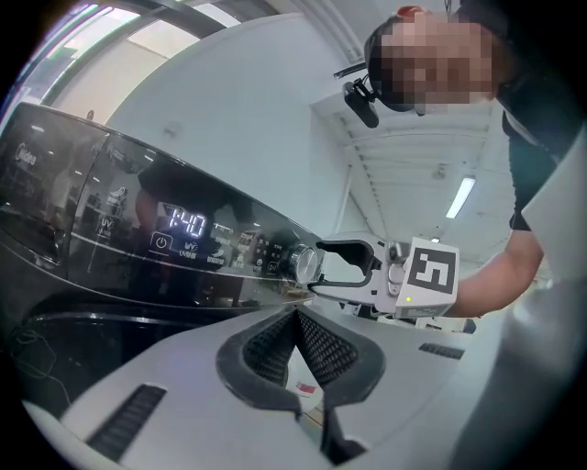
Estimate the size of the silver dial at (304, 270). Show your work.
True size ≈ 6.6 cm
Opposite edges: (304, 245), (304, 284)
Size in pixels = 284 − 245 = 39 px
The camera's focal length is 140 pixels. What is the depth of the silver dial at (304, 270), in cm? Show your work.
Depth = focal length × true size / size in pixels = 140 × 6.6 / 39 = 23.7 cm
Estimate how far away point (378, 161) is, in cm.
201.5
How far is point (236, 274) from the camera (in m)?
0.152
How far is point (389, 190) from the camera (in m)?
2.645
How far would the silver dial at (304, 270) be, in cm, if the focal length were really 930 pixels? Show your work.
Depth = focal length × true size / size in pixels = 930 × 6.6 / 39 = 157.4 cm
